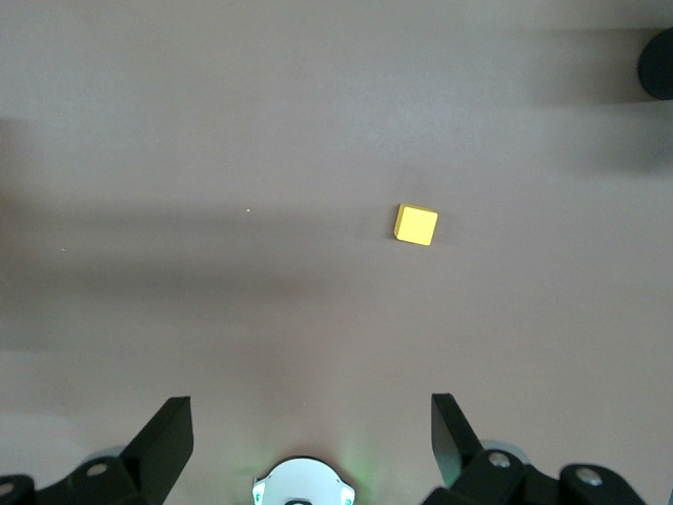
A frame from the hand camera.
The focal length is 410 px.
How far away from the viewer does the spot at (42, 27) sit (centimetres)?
Approx. 58.7 cm
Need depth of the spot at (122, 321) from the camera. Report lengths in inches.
Approx. 27.2 in
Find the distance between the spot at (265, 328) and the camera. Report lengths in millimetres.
Approx. 688 mm
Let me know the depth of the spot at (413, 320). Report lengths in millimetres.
Approx. 677 mm
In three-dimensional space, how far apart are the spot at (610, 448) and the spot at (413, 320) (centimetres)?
Approx. 43.8 cm
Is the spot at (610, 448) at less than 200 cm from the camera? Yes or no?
Yes
